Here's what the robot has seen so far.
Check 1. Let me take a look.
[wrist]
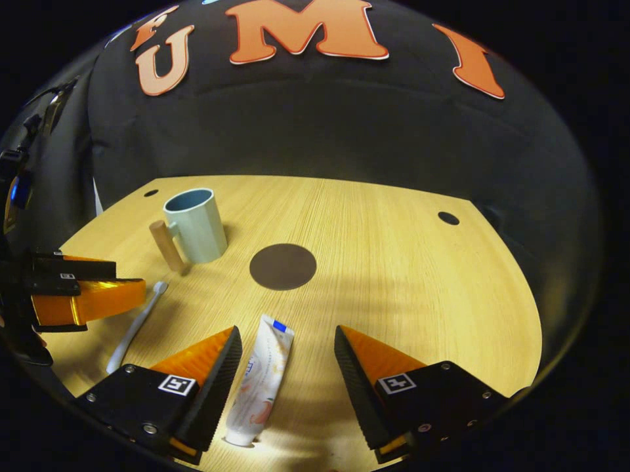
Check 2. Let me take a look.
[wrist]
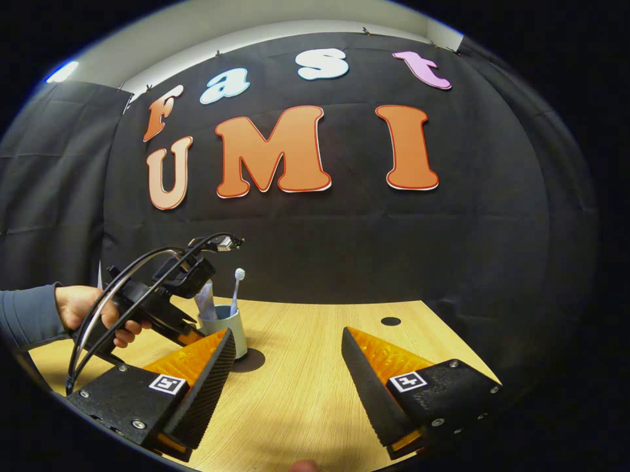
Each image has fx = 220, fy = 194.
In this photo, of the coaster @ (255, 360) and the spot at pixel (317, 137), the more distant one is the spot at pixel (317, 137).
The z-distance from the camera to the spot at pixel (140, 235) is 0.66 m.
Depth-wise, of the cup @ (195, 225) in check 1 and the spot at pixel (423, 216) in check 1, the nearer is the cup @ (195, 225) in check 1.
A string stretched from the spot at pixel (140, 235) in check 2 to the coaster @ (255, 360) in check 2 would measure 0.77 m.
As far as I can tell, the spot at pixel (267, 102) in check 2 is 0.54 m from the camera.
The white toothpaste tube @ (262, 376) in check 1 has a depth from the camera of 0.14 m.
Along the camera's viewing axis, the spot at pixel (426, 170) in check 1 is 0.43 m out.
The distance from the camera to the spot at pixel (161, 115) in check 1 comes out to 0.41 m.
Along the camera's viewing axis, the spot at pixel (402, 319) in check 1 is 0.20 m out.
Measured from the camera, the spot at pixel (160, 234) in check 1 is 0.19 m away.
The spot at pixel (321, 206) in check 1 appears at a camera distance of 0.39 m.
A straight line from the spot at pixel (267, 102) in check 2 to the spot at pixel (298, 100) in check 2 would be 0.10 m long.
